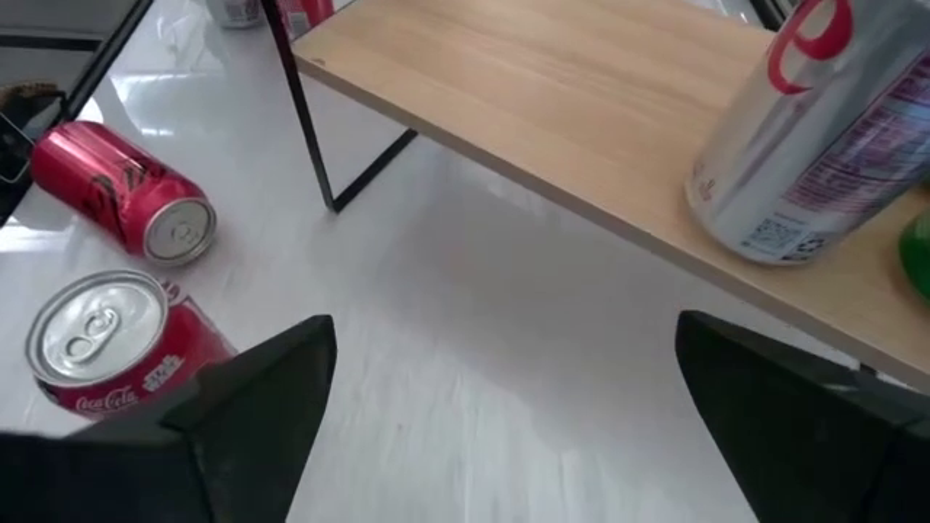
(1) Would it be a mistake to say the red can near (95, 172) is farther from the camera than the silver can near (815, 153)?
Solution: no
(2) If the silver can near (815, 153) were nudged slightly to the left from the camera's view, would the silver can near (815, 153) and the red can near (95, 172) end up further apart or closer together?
Solution: closer together
(3) When the red can near (95, 172) is spotted before the silver can near (815, 153) during a straight side-to-side glance across the photo, toward which side, right or left, is the glance moving?
Solution: right
